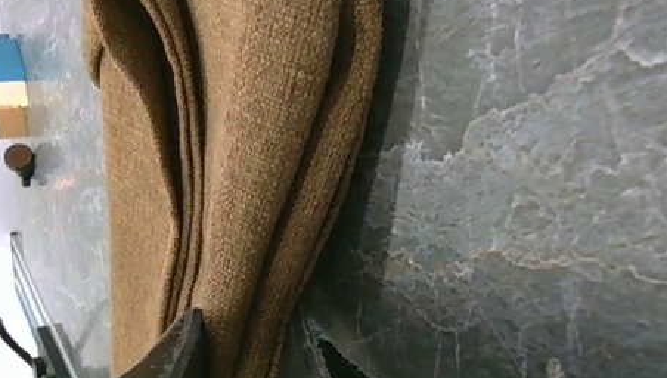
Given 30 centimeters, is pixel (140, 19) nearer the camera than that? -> Yes.
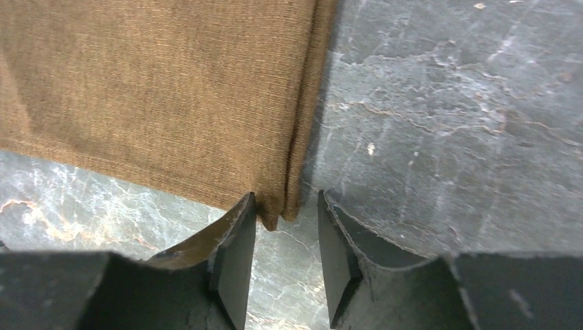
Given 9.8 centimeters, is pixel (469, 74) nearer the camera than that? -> No.
